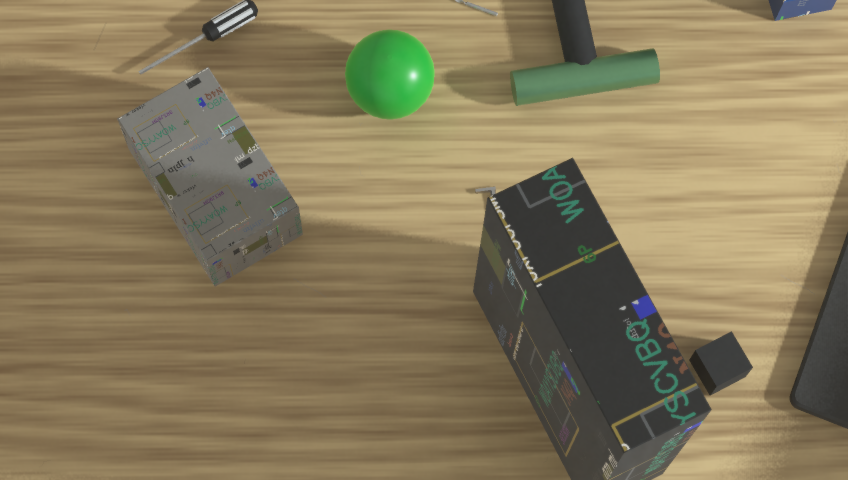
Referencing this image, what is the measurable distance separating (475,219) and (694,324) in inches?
7.06

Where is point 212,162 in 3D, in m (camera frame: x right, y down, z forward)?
(-0.151, -0.055, 1.349)

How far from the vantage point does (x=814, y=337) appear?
1.375 m

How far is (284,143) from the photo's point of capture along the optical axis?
4.676 feet

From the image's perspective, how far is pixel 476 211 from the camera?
1.412m

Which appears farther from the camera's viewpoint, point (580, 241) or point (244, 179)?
point (244, 179)

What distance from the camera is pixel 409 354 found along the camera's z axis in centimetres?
137.8

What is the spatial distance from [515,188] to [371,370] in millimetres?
247

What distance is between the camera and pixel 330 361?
137.6 centimetres

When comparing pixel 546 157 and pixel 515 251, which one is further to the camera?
pixel 546 157

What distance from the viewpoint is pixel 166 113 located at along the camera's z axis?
4.462 feet

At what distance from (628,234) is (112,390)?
397 millimetres

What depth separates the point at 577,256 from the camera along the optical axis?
1173mm

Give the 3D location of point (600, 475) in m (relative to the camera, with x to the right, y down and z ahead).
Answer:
(0.116, 0.154, 1.239)

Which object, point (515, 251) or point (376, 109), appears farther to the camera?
point (376, 109)

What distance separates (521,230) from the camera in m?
1.178

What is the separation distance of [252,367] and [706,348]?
1.076 ft
